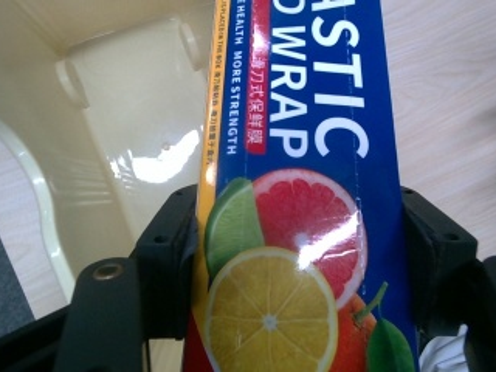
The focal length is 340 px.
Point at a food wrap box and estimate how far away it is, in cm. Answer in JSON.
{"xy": [301, 290], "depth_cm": 7.9}
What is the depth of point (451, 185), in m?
0.429
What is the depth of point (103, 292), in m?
0.062
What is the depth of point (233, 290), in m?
0.079
